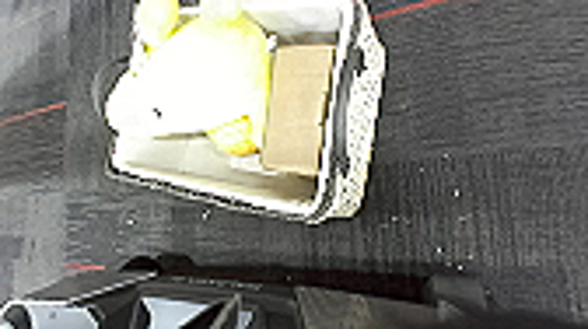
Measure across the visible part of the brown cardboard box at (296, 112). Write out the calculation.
True size ≈ 15.8 cm
Opposite edges: (289, 168), (305, 47)
Apparent size = √((305 − 289)² + (168 − 47)²) = 122 px
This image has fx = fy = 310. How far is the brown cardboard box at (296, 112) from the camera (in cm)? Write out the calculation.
Distance = focal length × true size / apparent size = 310 × 15.8 / 122 = 40.1 cm
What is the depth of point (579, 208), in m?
0.38
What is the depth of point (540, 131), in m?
0.41
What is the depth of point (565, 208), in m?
0.39
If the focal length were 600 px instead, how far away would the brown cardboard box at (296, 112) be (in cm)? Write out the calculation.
Distance = focal length × true size / apparent size = 600 × 15.8 / 122 = 77.7 cm
